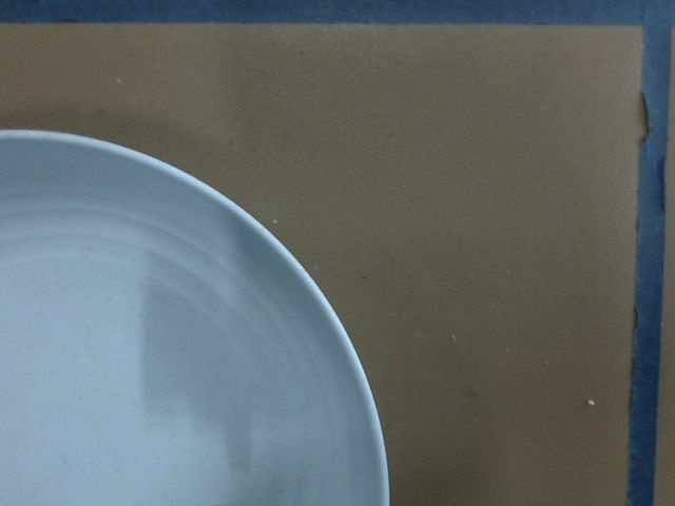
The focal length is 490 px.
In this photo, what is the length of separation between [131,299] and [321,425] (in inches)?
3.15

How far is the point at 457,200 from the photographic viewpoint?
17.6cm

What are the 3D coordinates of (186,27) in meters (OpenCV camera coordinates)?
(-0.055, -0.081, 0.175)

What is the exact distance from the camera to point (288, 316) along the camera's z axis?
0.533 ft

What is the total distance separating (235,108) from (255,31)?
28mm

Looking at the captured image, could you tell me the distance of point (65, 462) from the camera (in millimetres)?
175

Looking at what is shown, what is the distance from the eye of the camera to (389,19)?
0.174 meters

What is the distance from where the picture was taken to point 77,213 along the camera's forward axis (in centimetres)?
16.8

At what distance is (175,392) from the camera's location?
17.4 centimetres

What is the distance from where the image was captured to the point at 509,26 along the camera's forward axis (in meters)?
0.174

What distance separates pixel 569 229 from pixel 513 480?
9.4 cm

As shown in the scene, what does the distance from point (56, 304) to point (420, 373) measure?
133 millimetres

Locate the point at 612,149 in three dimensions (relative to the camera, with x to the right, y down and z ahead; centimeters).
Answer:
(9.8, -3.7, 17.4)

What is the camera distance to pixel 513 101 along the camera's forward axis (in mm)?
174

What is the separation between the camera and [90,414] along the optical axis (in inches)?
6.89

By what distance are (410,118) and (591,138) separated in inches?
2.56

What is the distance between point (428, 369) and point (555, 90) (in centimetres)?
11.0

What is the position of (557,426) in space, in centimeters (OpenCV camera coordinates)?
(8.0, 6.4, 17.7)
